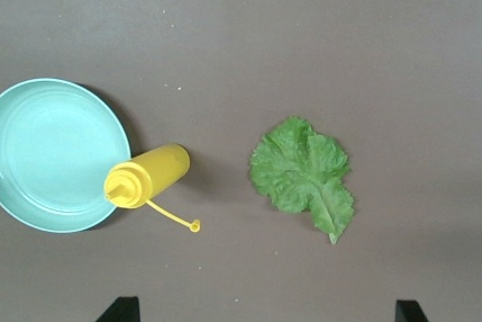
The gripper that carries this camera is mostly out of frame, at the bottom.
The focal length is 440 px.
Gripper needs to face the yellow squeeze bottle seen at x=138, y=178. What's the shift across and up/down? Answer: left: 14.1 cm, up: 0.5 cm
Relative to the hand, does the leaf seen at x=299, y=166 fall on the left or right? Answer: right
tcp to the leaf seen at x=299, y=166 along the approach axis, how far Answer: 38.8 cm
